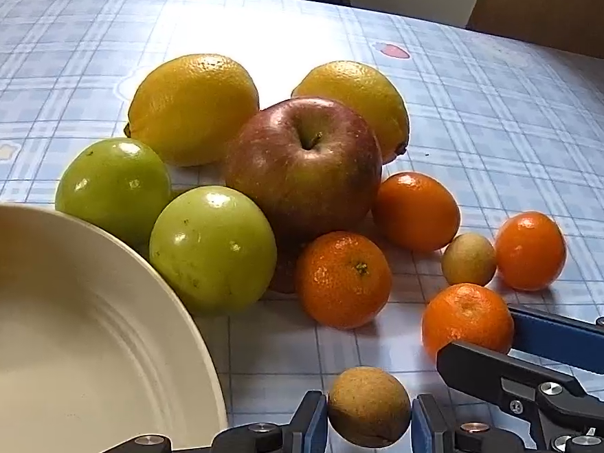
Q: What distance separates the small tan fruit seen at 367,401 from the camera in cm? Digits only.
A: 14.5
Q: Quick check: width of the small orange seen at 343,274 in cm? Digits only.
A: 3.7
